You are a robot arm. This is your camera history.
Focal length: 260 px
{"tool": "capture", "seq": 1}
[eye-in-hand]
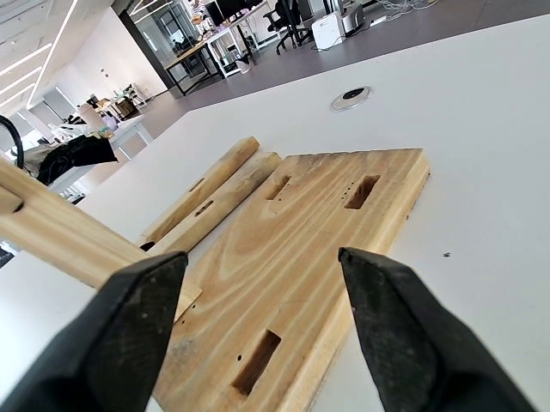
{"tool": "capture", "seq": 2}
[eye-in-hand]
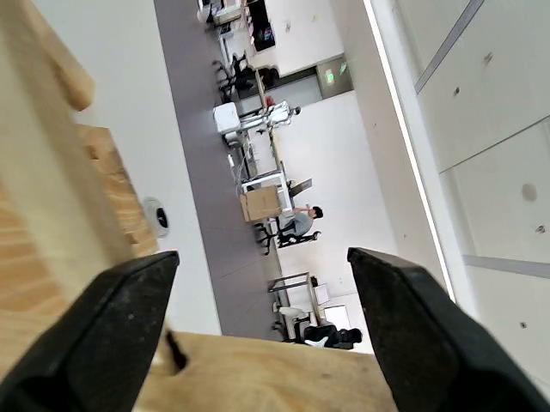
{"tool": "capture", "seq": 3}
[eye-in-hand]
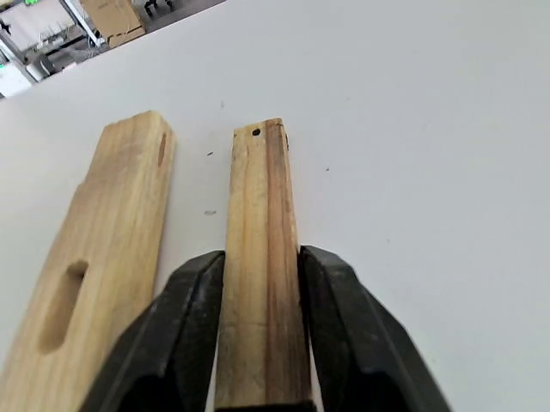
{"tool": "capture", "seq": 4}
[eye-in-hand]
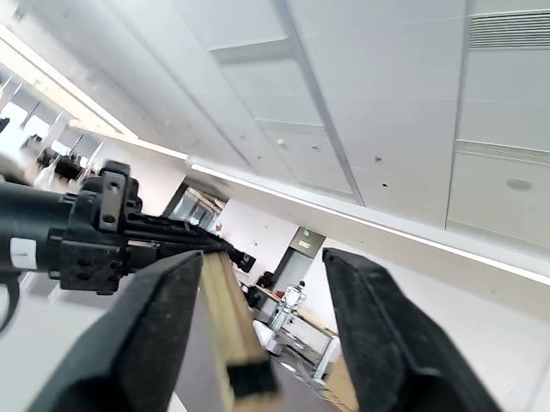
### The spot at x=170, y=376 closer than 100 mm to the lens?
yes

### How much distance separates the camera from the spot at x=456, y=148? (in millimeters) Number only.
1738

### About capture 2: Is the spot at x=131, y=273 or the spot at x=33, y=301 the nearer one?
spot at x=131, y=273

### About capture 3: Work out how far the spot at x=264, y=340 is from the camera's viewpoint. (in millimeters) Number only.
82

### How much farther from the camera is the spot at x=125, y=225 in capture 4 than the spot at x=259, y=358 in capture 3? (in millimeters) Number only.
94

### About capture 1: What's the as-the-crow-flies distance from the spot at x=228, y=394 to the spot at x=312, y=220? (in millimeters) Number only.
125

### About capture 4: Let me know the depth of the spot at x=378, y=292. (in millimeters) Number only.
65

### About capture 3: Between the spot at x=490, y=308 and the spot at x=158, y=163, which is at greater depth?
spot at x=158, y=163

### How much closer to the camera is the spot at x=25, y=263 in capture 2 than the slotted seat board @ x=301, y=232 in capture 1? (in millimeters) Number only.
63

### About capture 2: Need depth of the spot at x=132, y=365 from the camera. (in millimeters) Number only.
70

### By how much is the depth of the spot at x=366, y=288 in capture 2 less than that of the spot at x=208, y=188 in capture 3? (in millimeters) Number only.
66

